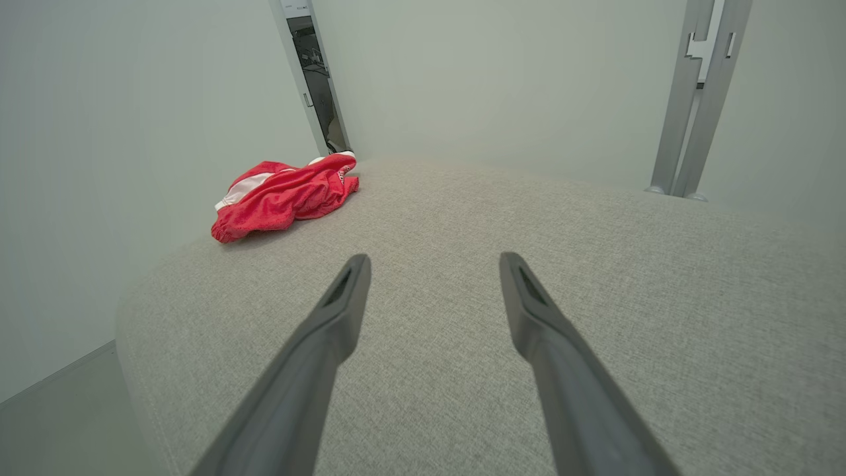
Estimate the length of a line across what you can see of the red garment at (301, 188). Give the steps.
Actual size ≈ 19.4 cm
Endpoints: (216, 208), (354, 177)
Apparent size = √((354 - 216)² + (208 - 177)²) = 141 px
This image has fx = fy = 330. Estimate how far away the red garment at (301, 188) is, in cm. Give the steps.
Distance from the camera = focal length × actual size / apparent size = 330 × 19.4 / 141 = 45.4 cm
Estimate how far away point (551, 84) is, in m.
0.674
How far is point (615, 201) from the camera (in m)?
0.362
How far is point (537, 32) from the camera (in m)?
0.640
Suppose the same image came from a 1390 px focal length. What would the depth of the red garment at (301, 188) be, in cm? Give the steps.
Distance from the camera = focal length × actual size / apparent size = 1390 × 19.4 / 141 = 191.2 cm
